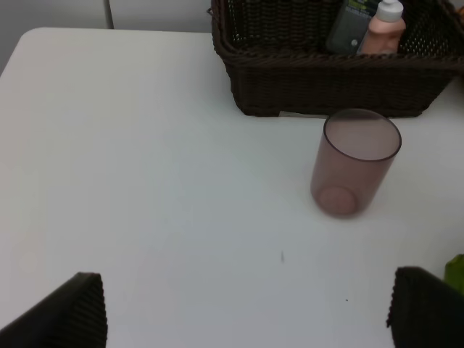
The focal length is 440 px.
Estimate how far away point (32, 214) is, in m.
0.429
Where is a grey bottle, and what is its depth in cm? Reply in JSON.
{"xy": [348, 26], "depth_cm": 55.9}
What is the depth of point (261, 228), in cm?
43.4
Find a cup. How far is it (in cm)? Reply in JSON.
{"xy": [354, 162], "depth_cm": 37.7}
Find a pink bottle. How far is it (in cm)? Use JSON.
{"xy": [382, 29], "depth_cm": 49.3}
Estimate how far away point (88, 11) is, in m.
0.662
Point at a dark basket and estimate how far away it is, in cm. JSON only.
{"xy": [333, 80], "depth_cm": 48.2}
